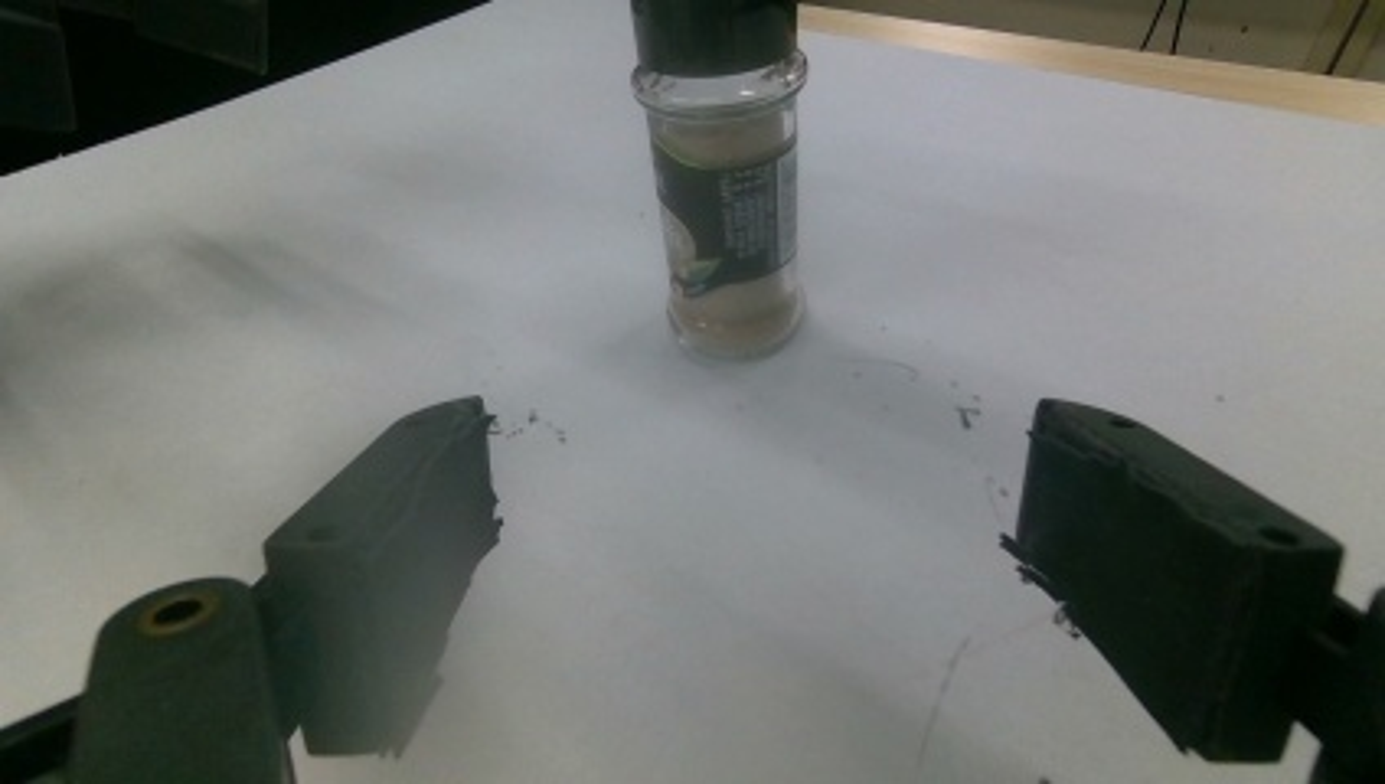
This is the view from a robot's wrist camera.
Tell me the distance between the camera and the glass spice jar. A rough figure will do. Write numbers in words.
One hundred fifty-five millimetres.
